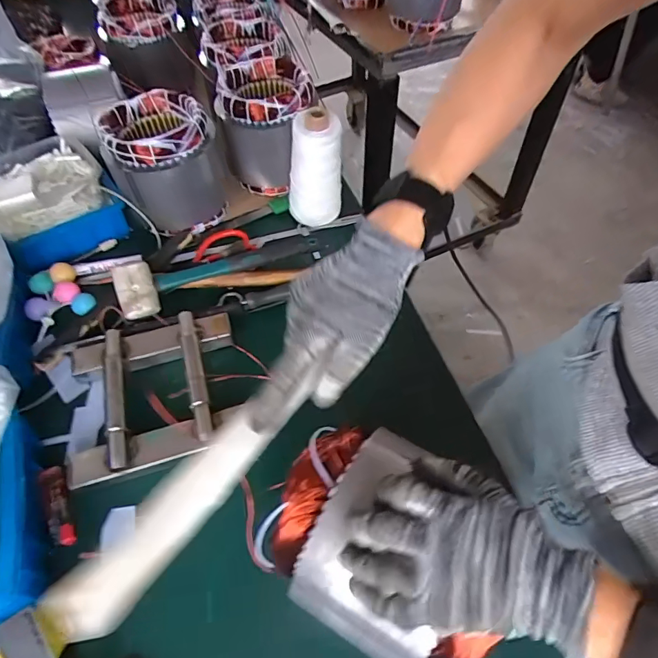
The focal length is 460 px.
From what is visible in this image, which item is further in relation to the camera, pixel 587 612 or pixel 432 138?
pixel 432 138

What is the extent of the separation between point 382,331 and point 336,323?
0.116 ft

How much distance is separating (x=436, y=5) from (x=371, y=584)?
1106mm

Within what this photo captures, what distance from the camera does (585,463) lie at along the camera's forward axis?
0.33m

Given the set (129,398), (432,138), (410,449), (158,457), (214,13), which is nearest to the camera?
(432,138)

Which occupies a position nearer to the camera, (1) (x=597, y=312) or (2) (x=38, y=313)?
(1) (x=597, y=312)

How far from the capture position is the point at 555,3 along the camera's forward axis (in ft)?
0.99

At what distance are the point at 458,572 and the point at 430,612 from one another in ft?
0.09

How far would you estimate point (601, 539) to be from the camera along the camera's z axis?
1.136ft

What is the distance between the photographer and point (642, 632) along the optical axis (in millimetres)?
242

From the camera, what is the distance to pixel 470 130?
33.1cm

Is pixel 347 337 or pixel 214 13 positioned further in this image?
pixel 214 13

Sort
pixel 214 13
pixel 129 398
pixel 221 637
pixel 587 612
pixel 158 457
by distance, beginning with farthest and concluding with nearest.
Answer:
pixel 214 13 → pixel 129 398 → pixel 158 457 → pixel 221 637 → pixel 587 612

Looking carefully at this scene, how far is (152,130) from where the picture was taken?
2.141ft

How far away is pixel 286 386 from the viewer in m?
0.32

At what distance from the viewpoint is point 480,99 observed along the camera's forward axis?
1.061ft

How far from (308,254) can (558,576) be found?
48.2 cm

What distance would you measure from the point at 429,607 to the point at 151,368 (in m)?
0.43

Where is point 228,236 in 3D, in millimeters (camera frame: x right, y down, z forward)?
(-151, -140, 688)

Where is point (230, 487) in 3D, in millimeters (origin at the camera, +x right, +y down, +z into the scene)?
(-69, 110, 317)

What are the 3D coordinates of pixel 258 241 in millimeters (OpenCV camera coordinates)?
(-108, -135, 698)

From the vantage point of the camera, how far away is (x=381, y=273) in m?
0.33

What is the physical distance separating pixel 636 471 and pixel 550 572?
8.9cm
